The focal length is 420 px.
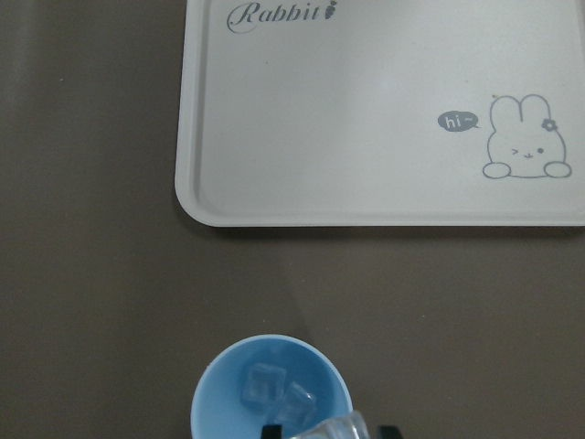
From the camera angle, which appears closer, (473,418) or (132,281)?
(473,418)

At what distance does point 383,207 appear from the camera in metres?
0.30

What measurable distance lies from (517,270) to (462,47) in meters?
0.17

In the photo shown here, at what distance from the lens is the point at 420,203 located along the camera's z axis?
29.6 centimetres

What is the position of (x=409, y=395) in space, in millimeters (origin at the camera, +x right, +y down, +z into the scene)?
(74, 114, 272)

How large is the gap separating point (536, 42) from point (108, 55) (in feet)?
1.09

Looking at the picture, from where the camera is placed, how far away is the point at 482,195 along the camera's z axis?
0.963 feet

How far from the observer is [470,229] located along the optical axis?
11.44 inches

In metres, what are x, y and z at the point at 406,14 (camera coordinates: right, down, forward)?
(0.087, -0.158, 0.327)

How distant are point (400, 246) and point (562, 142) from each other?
137 mm

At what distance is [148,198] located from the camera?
0.31 m

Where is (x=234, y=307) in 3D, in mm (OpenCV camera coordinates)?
(-41, 62, 292)

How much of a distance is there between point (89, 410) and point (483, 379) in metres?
0.26

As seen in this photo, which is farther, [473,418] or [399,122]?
[399,122]

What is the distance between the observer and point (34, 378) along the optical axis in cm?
29.3

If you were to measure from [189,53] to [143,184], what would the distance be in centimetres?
10.8

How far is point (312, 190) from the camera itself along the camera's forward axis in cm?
30.4

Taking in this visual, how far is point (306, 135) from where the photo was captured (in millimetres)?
313

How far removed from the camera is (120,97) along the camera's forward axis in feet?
1.09

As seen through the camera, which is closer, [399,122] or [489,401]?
[489,401]

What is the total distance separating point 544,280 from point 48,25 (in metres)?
0.43
